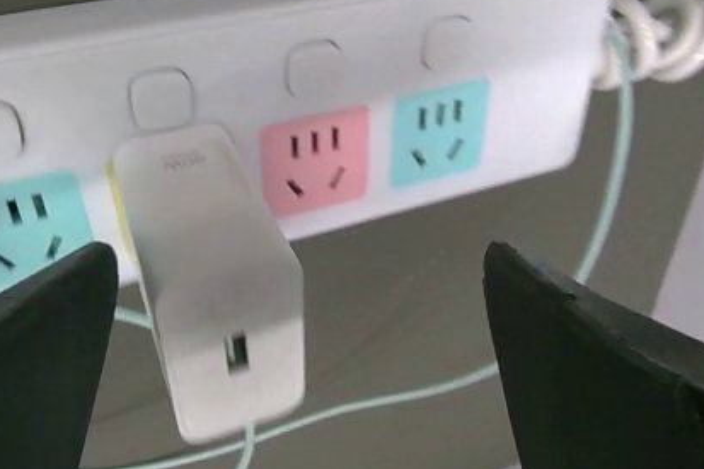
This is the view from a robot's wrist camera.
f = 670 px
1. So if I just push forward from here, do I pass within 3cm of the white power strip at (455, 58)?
No
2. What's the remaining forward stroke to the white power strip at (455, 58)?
7cm
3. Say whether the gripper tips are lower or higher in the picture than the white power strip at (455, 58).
Lower
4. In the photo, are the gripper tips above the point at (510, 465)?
Yes
